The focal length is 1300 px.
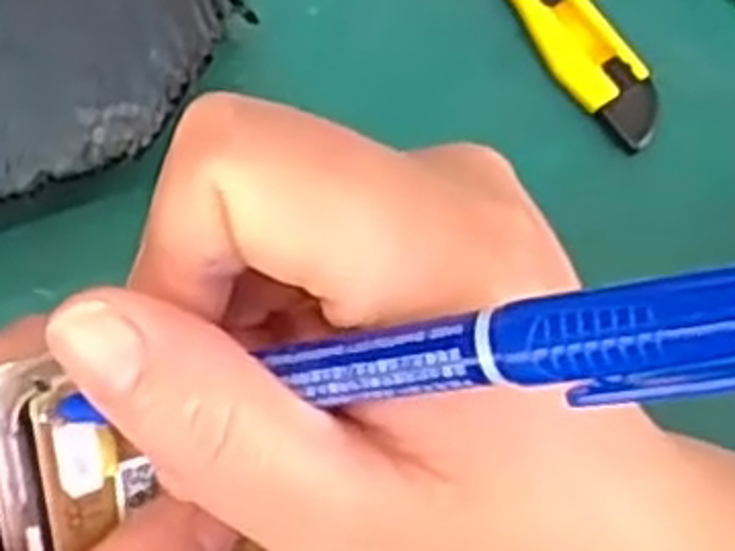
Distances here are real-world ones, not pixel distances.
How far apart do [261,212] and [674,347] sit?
58 mm

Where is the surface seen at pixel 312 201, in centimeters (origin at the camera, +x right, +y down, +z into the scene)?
(-0.8, -1.0, 17.8)

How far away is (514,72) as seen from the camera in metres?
0.337

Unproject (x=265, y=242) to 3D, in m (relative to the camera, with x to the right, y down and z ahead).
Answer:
(-0.014, -0.005, 0.181)

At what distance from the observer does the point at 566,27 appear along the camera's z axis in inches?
13.24

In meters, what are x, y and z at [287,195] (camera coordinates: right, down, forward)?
(-0.011, -0.011, 0.178)

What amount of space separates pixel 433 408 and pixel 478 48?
6.73 inches

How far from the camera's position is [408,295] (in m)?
0.180

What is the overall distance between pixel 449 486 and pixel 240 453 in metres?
0.031

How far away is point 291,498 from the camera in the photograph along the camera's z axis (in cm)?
18.5

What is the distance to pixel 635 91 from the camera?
333 millimetres

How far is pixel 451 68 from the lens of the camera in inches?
13.31

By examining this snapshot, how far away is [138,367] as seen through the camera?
6.94 inches

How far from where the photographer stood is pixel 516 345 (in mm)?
168

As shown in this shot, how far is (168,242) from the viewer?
18.6 centimetres
